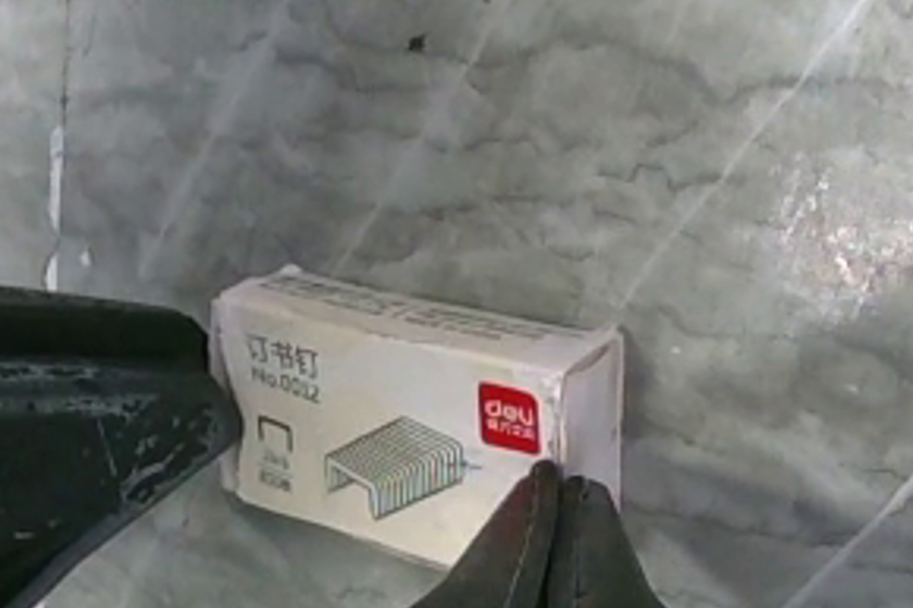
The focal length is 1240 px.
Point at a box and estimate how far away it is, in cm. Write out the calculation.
Pixel: (398, 411)
Edge pixels: (389, 545), (434, 303)
Apparent size = sqrt((434 - 389)^2 + (545 - 303)^2) = 246 px
True size ≈ 3.3 cm
Distance from the camera = focal length * true size / apparent size = 1240 * 3.3 / 246 = 16.6 cm
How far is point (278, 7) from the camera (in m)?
0.169
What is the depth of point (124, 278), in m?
0.201
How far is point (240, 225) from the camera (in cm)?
18.4
